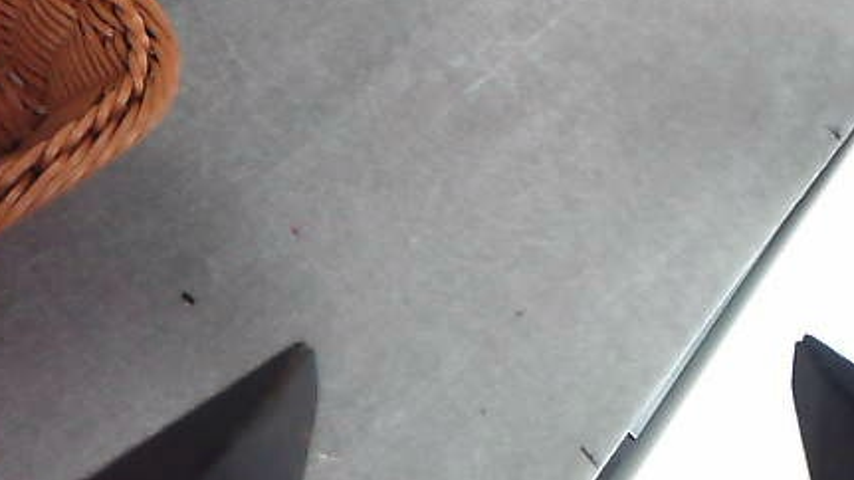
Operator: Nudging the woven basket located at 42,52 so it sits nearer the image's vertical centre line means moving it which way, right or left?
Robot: right
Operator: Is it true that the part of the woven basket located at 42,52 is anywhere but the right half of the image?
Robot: yes
